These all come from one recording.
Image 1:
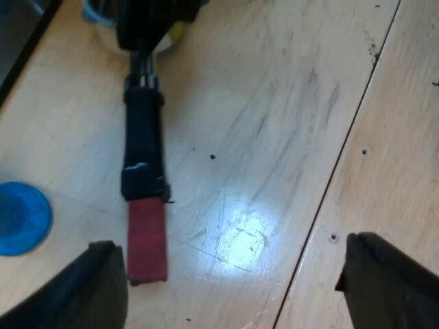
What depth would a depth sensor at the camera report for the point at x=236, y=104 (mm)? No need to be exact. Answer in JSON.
{"value_mm": 323}

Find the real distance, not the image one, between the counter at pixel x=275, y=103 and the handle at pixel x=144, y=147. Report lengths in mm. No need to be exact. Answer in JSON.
{"value_mm": 122}

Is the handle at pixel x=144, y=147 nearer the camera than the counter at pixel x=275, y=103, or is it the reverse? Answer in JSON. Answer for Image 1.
{"value": "handle"}

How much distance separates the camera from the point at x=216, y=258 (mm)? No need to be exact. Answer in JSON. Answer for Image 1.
{"value_mm": 294}

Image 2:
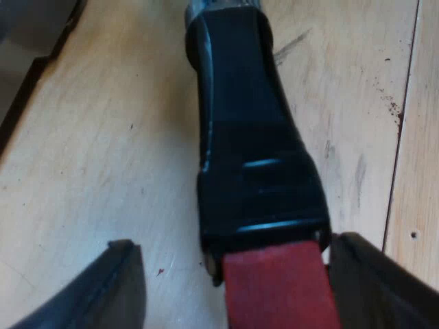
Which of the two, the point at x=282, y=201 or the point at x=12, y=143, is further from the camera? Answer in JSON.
{"value": "point at x=12, y=143"}

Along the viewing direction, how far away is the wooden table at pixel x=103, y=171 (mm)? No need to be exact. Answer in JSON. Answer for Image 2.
{"value_mm": 270}

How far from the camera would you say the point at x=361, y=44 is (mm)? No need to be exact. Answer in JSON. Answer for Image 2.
{"value_mm": 307}

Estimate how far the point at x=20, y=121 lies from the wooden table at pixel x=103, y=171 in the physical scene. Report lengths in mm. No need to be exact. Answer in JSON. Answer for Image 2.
{"value_mm": 70}

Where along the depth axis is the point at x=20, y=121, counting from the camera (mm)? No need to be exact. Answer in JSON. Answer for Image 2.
{"value_mm": 284}

